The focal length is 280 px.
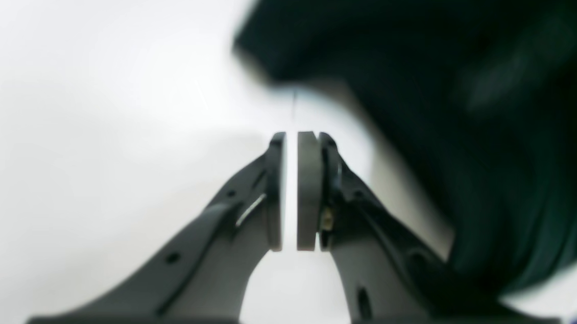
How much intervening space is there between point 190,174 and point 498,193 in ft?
0.58

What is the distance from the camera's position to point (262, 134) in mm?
157

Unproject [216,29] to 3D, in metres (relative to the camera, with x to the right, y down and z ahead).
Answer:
(-0.040, -0.074, 0.157)

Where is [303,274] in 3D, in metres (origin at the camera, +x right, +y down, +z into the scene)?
(0.009, 0.065, 0.158)

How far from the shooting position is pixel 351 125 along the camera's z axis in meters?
0.15

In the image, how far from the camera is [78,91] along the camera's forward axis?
172mm

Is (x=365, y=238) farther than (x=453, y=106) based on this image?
No

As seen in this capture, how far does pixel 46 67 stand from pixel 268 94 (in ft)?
0.46

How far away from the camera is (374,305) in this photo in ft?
0.22

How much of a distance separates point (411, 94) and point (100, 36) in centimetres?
18.3

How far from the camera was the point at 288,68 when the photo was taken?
0.15 meters

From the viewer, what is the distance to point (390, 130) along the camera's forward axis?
0.497 ft

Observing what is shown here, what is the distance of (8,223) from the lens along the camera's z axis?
184 millimetres

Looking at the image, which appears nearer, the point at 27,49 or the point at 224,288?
the point at 224,288

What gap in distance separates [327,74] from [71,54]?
154 millimetres

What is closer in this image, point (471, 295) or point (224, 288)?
point (471, 295)

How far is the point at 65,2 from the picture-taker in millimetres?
170
